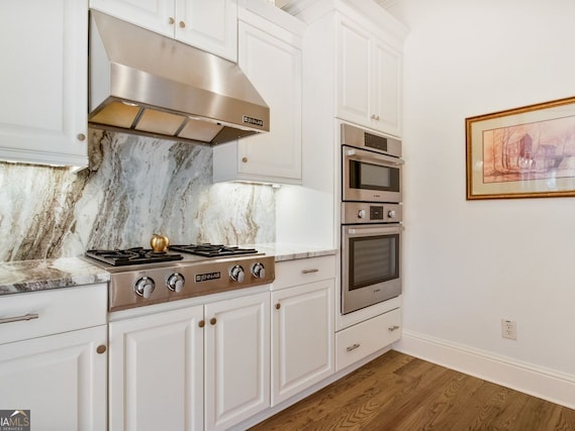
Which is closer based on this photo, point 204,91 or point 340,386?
point 204,91

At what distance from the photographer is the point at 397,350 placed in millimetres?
2798

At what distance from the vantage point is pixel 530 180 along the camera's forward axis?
2.14m

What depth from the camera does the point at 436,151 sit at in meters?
2.60

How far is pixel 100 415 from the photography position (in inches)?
48.7

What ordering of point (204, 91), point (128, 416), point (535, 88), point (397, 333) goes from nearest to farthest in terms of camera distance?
point (128, 416)
point (204, 91)
point (535, 88)
point (397, 333)

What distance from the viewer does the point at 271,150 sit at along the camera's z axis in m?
2.16

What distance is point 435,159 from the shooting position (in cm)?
261

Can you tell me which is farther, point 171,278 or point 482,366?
point 482,366

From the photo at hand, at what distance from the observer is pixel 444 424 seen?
5.98 feet

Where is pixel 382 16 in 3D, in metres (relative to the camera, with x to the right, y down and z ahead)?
(0.70, -1.47, 2.48)

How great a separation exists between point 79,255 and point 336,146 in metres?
1.59

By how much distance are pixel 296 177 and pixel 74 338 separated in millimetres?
1556

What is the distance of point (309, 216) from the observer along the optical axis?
2.34 m

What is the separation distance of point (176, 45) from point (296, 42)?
37.0 inches

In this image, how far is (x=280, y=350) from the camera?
1855mm

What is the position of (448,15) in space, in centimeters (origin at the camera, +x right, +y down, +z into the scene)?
(121, -150, 252)

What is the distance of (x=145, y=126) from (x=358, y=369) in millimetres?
2152

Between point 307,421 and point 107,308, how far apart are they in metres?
1.25

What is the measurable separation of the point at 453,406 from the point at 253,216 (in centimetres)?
173

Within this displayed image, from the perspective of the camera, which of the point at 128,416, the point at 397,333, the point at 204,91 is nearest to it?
the point at 128,416

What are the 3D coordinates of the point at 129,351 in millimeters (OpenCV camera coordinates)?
(-610, 528, 1311)

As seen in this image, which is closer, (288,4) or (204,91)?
(204,91)
